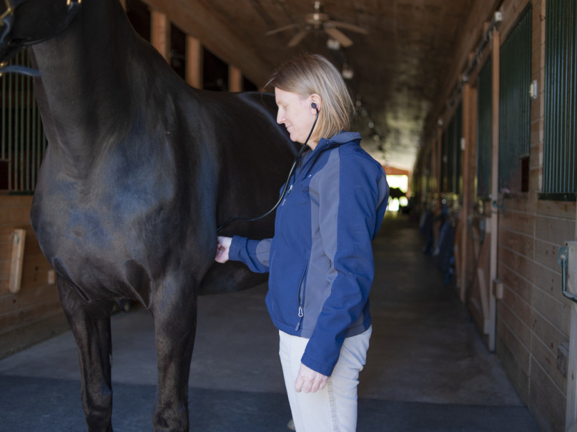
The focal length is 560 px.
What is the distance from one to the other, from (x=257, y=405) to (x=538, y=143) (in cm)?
181

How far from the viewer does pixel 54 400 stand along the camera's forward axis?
8.89ft

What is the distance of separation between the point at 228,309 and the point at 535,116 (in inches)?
122

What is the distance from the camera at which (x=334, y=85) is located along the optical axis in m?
1.40

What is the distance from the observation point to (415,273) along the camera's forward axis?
7113 millimetres

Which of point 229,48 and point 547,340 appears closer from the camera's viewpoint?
point 547,340

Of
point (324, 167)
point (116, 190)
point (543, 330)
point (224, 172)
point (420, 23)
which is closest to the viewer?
point (324, 167)

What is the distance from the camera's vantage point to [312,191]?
1361mm

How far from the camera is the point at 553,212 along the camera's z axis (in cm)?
233

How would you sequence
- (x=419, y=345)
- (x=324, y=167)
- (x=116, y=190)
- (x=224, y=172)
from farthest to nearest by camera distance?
(x=419, y=345) → (x=224, y=172) → (x=116, y=190) → (x=324, y=167)

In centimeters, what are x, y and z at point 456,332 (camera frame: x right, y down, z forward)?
(125, 87, 422)

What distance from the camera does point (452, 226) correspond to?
21.5 ft

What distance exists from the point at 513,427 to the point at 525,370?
35 cm

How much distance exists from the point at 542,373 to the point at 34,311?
3063 millimetres

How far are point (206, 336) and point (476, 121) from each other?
311cm

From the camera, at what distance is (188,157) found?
180 centimetres

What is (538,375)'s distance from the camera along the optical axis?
250 cm

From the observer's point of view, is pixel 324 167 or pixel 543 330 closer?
pixel 324 167

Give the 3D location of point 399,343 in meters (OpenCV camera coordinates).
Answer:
(0.76, 0.88, 3.89)

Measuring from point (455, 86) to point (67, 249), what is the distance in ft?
21.0

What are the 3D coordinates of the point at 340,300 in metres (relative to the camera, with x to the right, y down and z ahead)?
(0.11, 0.18, 1.20)

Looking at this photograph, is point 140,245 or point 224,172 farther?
point 224,172

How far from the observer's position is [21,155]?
11.9 feet
